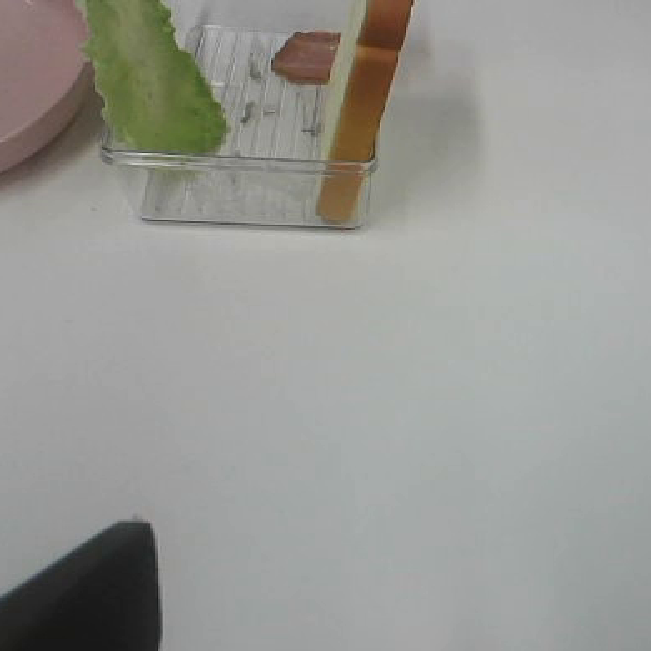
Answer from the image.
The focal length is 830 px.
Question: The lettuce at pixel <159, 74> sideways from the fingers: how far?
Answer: left: 150 mm

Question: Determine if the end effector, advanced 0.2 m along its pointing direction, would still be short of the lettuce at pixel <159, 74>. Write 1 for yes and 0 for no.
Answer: 1

